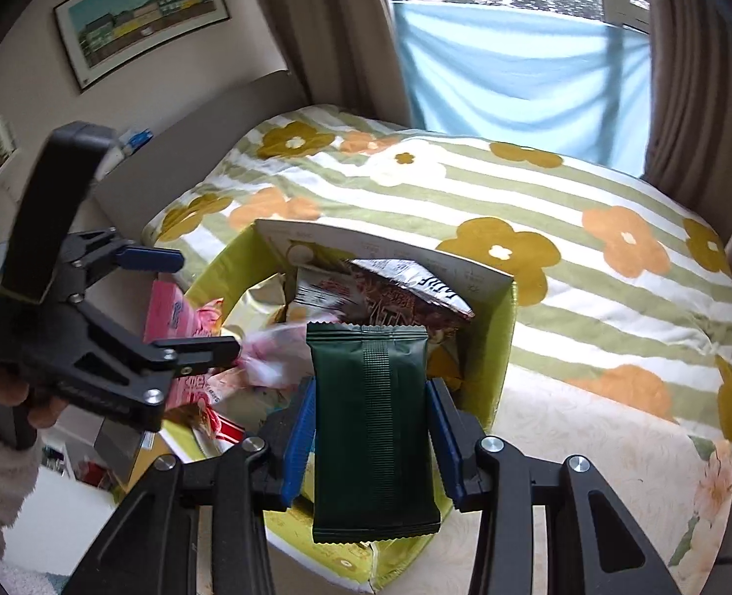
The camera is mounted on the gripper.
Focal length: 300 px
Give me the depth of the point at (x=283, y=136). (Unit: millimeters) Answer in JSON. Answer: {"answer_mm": 1139}
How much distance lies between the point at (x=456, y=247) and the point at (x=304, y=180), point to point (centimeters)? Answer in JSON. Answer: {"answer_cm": 58.6}
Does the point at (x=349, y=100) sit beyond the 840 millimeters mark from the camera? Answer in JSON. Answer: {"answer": true}
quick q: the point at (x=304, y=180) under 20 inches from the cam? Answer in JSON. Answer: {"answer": false}
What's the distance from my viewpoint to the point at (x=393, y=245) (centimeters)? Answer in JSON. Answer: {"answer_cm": 27.8}
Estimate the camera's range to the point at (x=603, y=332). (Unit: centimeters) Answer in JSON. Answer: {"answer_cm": 47.4}
